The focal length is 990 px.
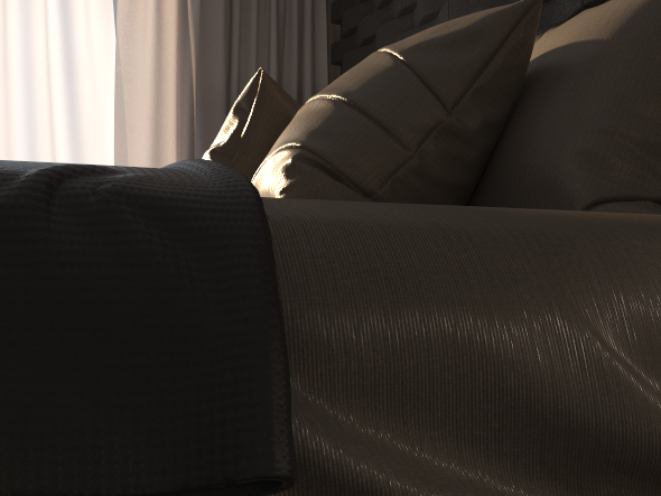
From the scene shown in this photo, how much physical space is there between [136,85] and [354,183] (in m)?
2.86

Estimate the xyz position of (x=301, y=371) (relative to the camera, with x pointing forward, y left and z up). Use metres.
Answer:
(0.75, 0.02, -0.09)

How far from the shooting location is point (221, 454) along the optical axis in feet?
2.15

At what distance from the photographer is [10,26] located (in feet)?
13.2

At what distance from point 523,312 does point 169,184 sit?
0.31m

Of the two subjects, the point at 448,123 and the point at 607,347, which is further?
the point at 448,123

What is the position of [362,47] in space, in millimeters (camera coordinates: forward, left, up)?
(4238, -139, 869)

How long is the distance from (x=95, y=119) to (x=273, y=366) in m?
3.61

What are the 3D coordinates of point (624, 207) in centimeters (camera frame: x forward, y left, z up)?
(133, -41, 6)

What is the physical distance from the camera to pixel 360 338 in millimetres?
763

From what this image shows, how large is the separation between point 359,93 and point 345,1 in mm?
3010

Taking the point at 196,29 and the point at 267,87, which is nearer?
the point at 267,87

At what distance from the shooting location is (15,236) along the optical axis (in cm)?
68

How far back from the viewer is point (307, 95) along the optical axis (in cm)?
455

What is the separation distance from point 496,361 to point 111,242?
314 mm

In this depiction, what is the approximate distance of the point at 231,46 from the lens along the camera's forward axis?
14.5 feet

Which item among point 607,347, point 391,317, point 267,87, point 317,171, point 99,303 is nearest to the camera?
point 99,303

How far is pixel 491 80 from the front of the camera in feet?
5.04

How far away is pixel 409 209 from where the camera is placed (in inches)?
36.3

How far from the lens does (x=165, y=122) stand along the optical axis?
13.8 ft

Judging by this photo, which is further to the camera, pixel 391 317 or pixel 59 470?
pixel 391 317

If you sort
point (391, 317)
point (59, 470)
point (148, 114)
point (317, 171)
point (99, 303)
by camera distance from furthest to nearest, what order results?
point (148, 114), point (317, 171), point (391, 317), point (99, 303), point (59, 470)

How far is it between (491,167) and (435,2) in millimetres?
2070
